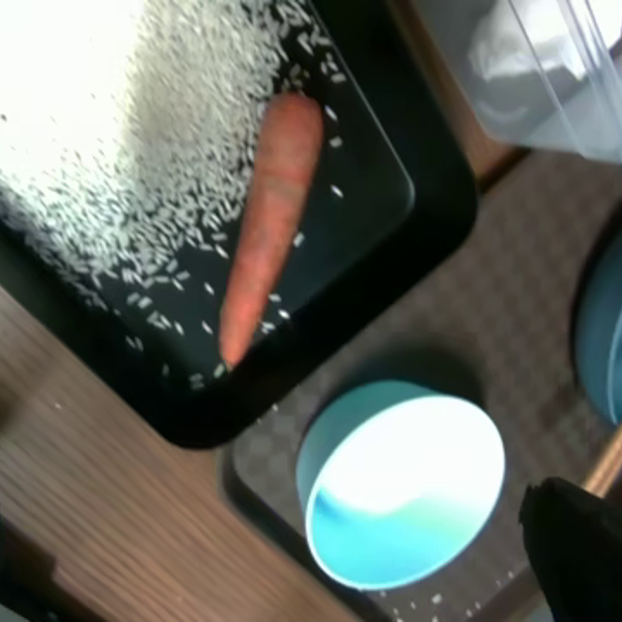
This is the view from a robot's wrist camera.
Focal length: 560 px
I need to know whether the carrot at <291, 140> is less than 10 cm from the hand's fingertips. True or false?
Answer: false
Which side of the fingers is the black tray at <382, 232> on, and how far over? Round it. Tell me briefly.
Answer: From here, 7 cm right.
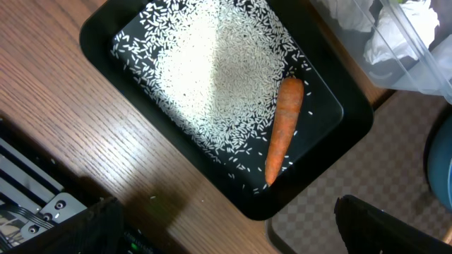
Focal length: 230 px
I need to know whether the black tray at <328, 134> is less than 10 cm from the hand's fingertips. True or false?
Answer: false
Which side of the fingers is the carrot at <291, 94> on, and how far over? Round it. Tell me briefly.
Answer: From here, 7 cm right.
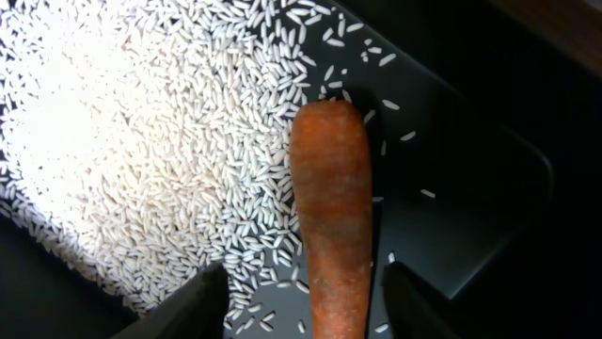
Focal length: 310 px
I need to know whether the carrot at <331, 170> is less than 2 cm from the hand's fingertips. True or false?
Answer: false
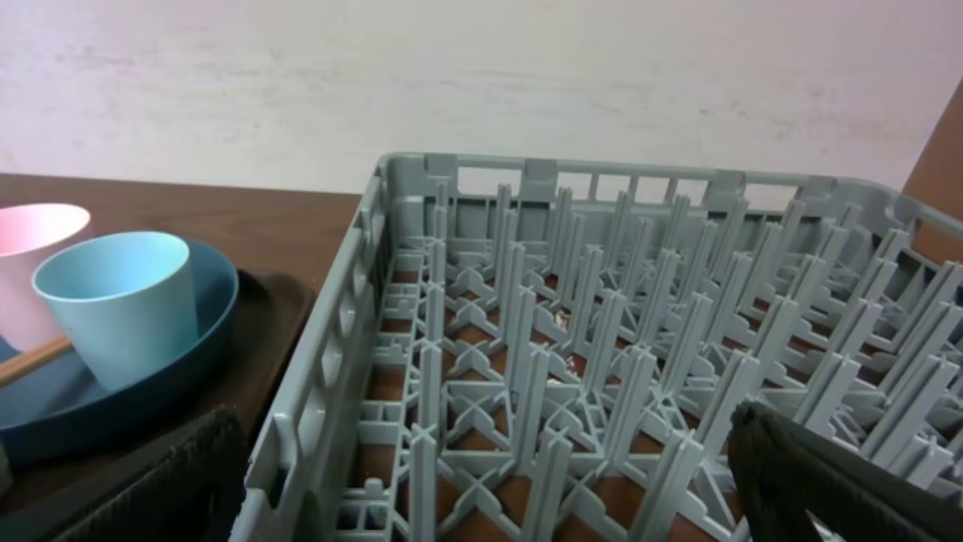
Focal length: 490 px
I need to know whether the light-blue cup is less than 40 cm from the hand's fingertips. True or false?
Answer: true
